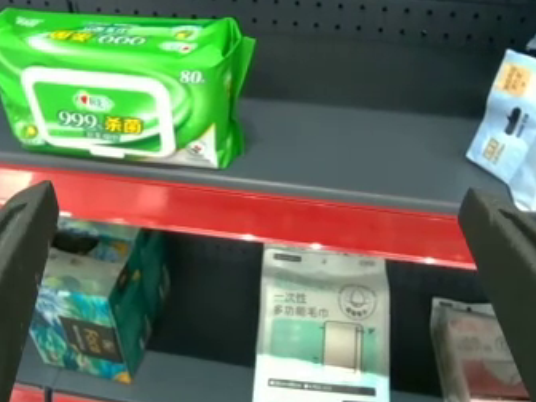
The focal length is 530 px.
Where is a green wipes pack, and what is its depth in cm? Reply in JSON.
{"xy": [118, 83], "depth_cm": 37.5}
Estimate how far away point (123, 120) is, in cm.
39.6
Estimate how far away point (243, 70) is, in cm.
39.0
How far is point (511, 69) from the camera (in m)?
0.370
